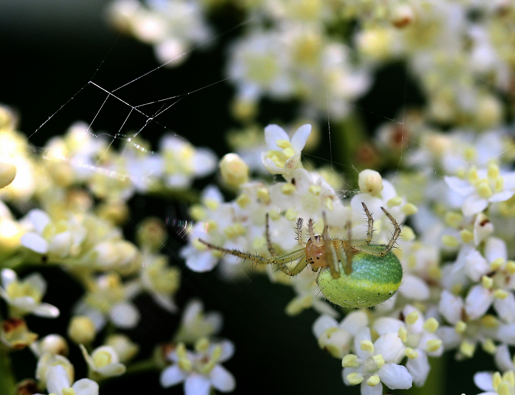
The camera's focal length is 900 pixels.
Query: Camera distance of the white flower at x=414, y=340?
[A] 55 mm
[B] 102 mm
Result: [A] 55 mm
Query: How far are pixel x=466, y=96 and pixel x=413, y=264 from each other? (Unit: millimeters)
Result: 21 mm
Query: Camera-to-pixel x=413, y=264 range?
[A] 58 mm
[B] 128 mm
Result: [A] 58 mm
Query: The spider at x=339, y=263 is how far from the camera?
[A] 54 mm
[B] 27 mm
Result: [A] 54 mm
